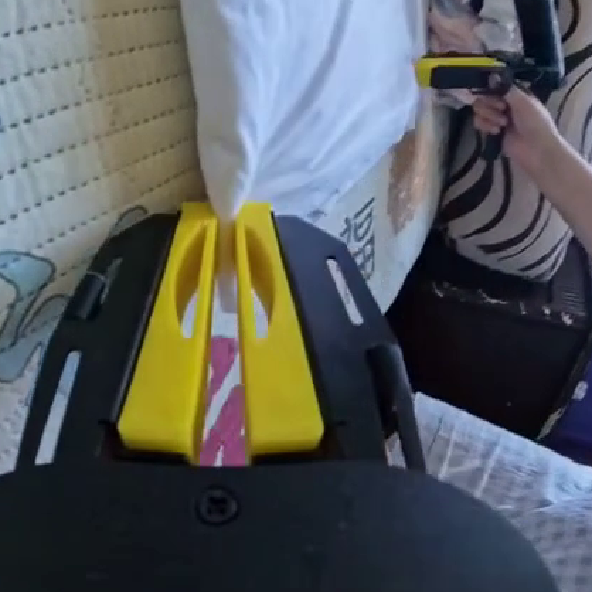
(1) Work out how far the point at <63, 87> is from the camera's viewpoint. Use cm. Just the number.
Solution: 9.3
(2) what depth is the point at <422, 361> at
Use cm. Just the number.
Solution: 88.4
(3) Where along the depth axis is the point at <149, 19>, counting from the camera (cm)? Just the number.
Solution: 10.8
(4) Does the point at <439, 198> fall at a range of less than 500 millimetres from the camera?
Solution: Nope
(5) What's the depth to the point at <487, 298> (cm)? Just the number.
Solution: 74.5
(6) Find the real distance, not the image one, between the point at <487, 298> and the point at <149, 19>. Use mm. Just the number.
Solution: 773
